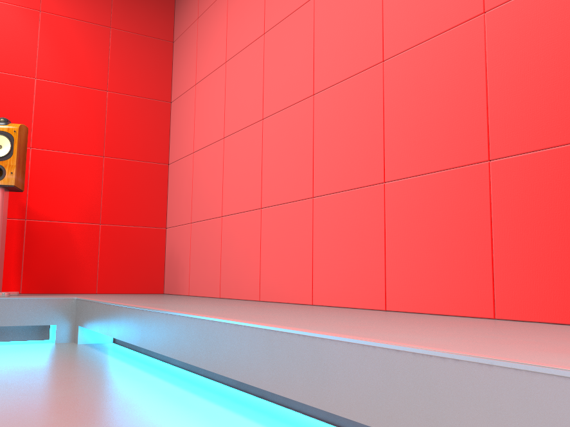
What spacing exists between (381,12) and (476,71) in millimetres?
619

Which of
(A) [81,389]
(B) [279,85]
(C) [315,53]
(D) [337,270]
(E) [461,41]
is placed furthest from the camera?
(B) [279,85]

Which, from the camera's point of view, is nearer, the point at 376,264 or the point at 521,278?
the point at 521,278

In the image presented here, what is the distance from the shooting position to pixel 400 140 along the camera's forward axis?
2.20 m

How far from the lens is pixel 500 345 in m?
1.02

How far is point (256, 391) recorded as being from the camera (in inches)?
70.9

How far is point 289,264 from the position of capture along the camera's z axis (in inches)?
111

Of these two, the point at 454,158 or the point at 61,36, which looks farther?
the point at 61,36

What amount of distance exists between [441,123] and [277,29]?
140 centimetres

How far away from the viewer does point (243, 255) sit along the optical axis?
3237 mm

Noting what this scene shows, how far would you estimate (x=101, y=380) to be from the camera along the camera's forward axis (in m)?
2.02

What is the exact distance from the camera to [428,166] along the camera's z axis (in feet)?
6.75

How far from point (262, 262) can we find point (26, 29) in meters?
2.48

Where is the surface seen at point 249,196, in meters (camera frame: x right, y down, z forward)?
(-0.20, -0.09, 3.24)

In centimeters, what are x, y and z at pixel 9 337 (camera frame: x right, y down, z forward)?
(-156, 70, 321)

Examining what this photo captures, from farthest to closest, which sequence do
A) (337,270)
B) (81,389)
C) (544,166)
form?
1. (337,270)
2. (81,389)
3. (544,166)

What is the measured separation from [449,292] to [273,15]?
1.93 meters

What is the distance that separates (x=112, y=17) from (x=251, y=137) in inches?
73.3

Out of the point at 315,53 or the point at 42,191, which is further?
the point at 42,191

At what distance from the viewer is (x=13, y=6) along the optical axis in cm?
394

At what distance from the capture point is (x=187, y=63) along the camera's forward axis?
13.9 ft

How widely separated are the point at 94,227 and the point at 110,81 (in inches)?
43.5

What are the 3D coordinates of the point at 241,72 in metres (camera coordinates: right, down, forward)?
(-0.26, -0.85, 3.44)
